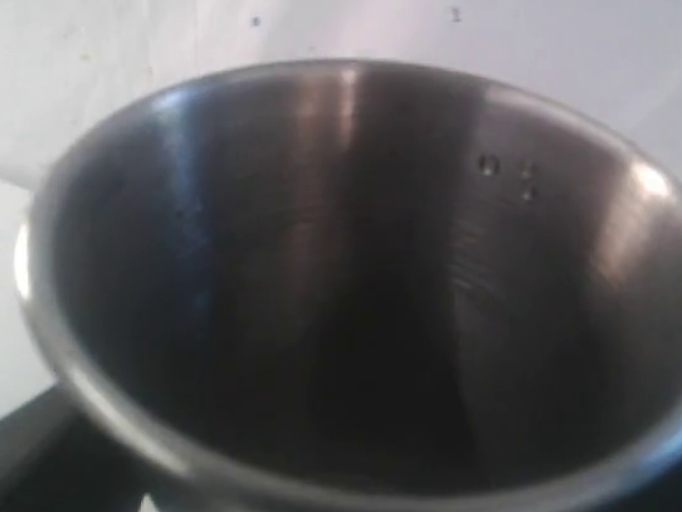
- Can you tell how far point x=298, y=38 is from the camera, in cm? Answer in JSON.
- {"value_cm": 48.3}
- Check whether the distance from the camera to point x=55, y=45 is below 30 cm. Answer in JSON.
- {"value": false}
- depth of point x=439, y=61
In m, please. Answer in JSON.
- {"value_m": 0.435}
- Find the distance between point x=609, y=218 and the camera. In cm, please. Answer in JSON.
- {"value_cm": 10.4}
